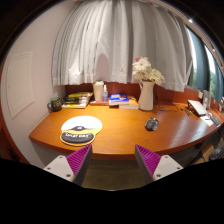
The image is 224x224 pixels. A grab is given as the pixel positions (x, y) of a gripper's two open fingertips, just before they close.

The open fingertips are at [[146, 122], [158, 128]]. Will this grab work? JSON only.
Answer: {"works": true}

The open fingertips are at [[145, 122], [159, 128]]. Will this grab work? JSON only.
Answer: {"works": true}

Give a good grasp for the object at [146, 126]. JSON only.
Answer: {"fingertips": [[144, 124], [159, 126]]}

